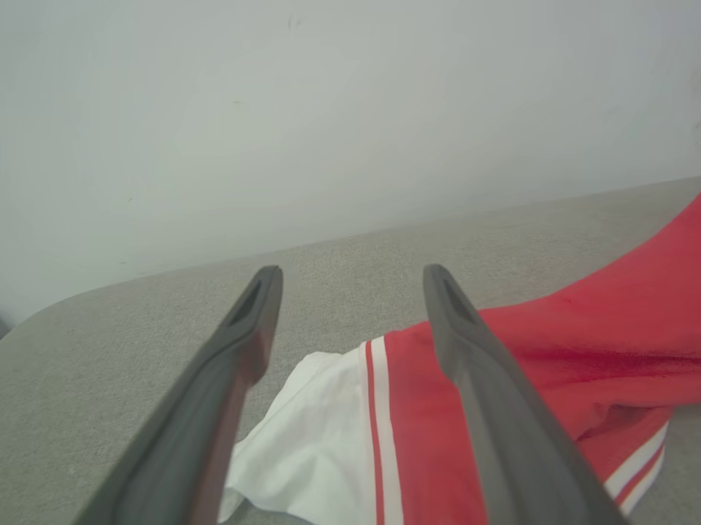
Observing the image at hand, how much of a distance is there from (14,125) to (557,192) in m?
0.897

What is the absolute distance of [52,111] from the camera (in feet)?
1.641

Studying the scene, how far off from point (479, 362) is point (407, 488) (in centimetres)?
14.4

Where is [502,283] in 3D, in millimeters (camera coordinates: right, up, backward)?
(134, -19, -311)

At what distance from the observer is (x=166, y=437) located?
0.196 feet

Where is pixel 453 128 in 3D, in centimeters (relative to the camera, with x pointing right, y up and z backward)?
(17.0, 22.3, -57.6)

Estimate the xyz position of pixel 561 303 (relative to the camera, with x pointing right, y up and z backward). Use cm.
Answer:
(14.3, -2.8, -23.6)

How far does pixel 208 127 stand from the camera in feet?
1.754

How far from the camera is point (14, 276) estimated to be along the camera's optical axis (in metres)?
0.625

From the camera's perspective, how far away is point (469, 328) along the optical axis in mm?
80

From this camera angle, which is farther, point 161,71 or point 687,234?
point 161,71

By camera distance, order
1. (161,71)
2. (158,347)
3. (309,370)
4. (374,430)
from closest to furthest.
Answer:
(374,430) < (309,370) < (158,347) < (161,71)

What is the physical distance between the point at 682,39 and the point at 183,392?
86.4 cm

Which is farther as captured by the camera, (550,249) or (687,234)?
(550,249)

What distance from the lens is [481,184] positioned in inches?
24.85

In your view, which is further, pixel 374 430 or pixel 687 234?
pixel 687 234

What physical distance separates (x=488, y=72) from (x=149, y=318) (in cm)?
57.5

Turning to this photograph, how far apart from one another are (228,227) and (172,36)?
0.949 feet

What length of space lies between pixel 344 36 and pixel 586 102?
428mm

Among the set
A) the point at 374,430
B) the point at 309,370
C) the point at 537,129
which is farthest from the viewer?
the point at 537,129

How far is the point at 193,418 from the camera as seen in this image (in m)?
0.063

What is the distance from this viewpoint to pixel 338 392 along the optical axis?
8.69 inches

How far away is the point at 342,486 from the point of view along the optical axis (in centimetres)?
19.2
